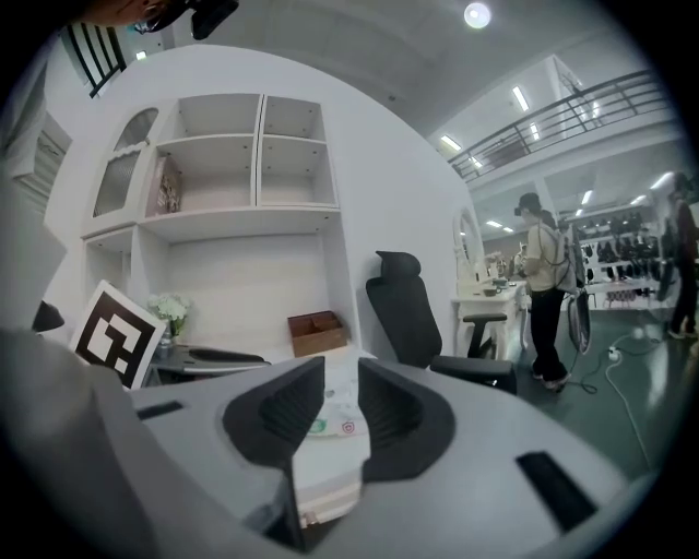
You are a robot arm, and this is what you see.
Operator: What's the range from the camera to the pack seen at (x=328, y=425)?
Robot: That's 206 mm.
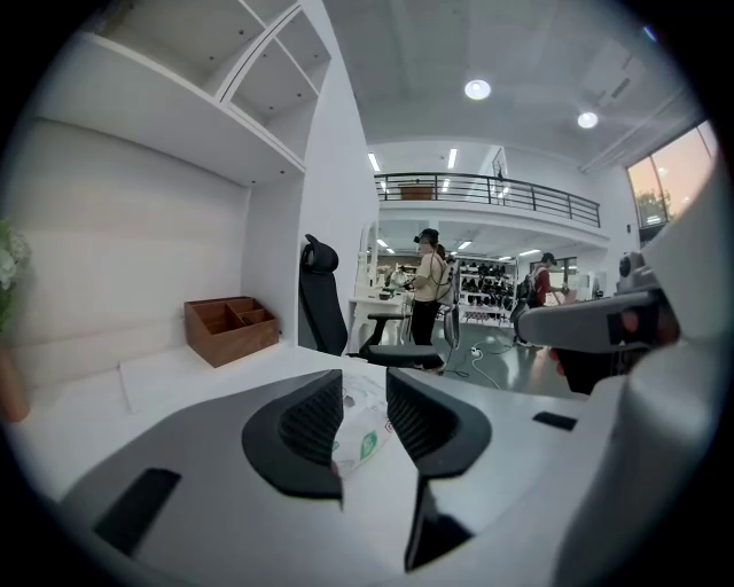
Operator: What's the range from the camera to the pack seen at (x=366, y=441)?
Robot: That's 157 mm.
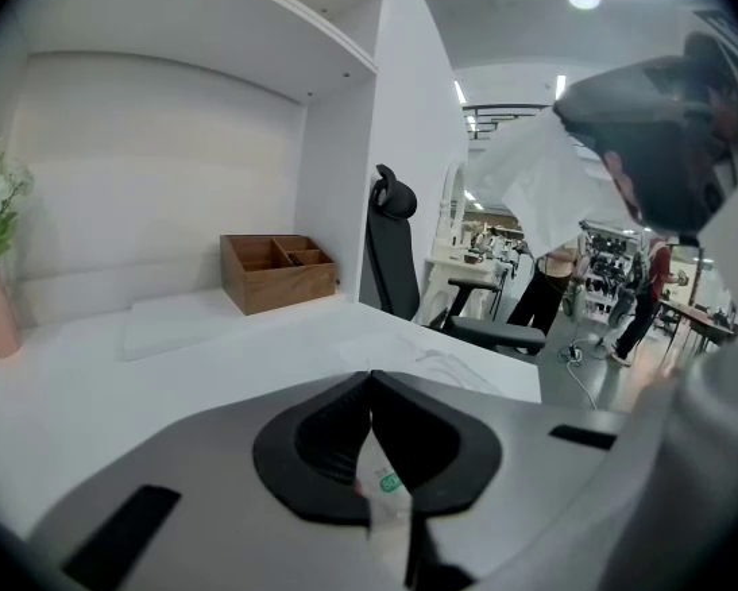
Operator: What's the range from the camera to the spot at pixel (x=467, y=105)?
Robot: That's 2739 mm.
